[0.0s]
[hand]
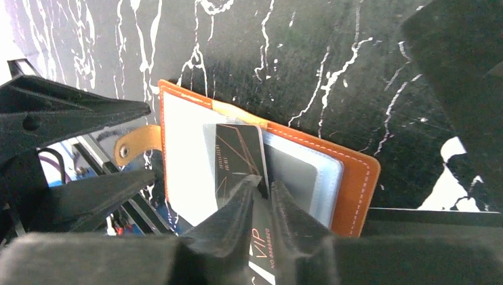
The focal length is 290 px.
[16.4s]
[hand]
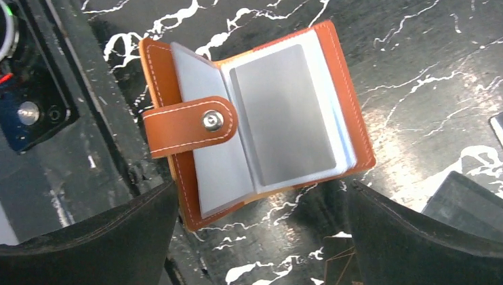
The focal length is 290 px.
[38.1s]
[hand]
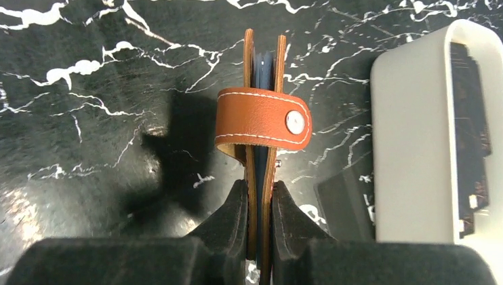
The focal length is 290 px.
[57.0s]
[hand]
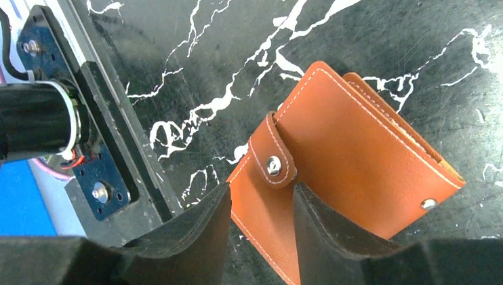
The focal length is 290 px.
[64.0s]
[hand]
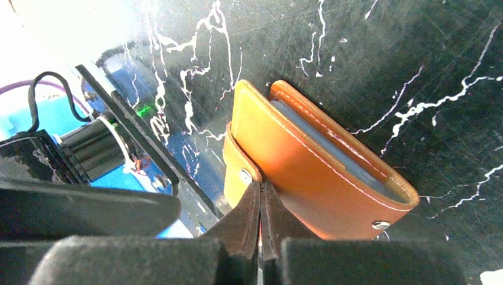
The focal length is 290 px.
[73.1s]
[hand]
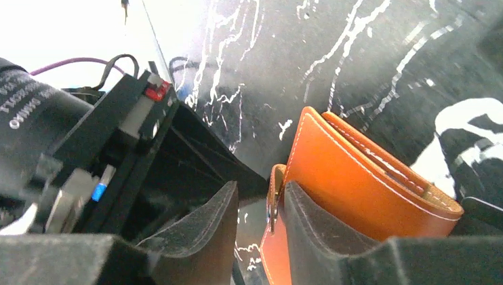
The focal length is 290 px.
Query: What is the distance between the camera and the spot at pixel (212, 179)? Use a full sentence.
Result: The distance between the lens and the spot at pixel (212, 179) is 16.0 cm.
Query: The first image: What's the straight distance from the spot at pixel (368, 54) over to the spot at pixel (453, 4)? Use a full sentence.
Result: Taking depth into account, the spot at pixel (368, 54) and the spot at pixel (453, 4) are 3.0 cm apart.
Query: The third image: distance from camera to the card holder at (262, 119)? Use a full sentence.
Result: The range from the camera to the card holder at (262, 119) is 10.7 cm.
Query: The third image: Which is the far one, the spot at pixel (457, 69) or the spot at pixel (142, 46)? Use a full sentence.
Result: Comparing the spot at pixel (457, 69) with the spot at pixel (142, 46), the object at greater depth is the spot at pixel (457, 69).
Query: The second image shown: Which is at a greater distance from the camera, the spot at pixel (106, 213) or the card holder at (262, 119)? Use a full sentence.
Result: Of the spot at pixel (106, 213) and the card holder at (262, 119), the camera is farther from the card holder at (262, 119).
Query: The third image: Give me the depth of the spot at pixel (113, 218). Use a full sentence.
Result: Measured from the camera, the spot at pixel (113, 218) is 18.3 cm away.
